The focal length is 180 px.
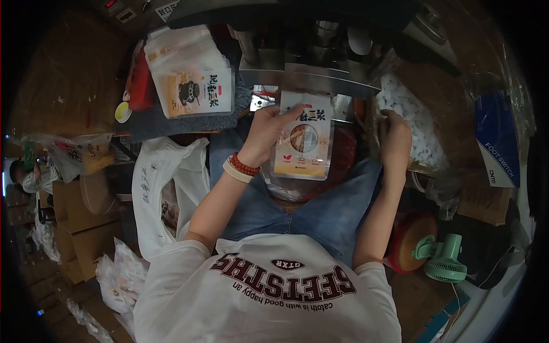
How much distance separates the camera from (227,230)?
0.450 m

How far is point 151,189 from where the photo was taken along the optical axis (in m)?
0.411

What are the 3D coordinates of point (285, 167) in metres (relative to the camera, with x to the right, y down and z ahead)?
(0.022, -0.017, 0.318)

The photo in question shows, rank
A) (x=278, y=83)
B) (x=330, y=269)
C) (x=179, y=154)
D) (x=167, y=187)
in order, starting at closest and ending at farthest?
(x=330, y=269) < (x=278, y=83) < (x=179, y=154) < (x=167, y=187)

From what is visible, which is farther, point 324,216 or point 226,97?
point 324,216

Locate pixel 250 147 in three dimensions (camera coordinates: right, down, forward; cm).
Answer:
(-3.6, -4.7, 27.8)

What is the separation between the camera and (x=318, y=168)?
0.317 m

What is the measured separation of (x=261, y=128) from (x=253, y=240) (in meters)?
0.258

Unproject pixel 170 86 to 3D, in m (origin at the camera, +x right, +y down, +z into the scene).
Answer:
(-0.229, -0.203, 0.306)

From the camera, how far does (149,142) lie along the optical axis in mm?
407

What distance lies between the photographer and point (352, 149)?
533 mm

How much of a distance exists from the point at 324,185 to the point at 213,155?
1.114 ft

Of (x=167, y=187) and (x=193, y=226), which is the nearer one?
(x=193, y=226)

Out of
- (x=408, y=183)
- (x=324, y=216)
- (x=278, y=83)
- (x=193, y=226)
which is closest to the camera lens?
(x=278, y=83)

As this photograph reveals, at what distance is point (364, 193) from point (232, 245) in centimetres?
39.7

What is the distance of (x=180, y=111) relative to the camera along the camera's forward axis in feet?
1.105

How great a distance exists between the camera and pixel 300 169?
0.320 metres

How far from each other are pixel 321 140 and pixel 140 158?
0.477 meters

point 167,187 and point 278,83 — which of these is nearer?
point 278,83

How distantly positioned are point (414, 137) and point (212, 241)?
0.480 metres

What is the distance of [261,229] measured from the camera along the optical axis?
0.456 metres

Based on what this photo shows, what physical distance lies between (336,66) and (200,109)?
0.286 metres

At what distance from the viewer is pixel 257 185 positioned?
0.480 m
